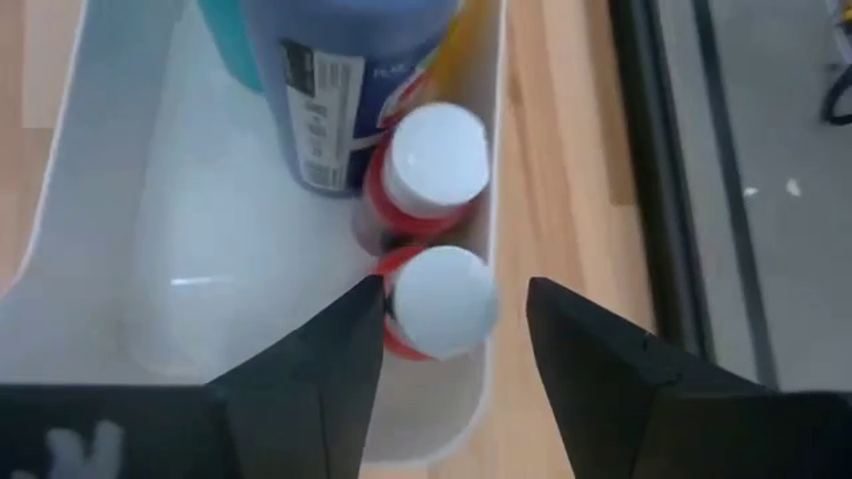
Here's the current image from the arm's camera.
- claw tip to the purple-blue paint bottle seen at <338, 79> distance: 6.4 centimeters
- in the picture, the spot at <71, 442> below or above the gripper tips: below
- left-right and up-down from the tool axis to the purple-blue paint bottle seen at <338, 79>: left: 3.0 centimeters / up: 5.6 centimeters
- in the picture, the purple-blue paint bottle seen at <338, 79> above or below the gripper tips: above
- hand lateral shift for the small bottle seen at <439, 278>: left: 0.6 centimeters
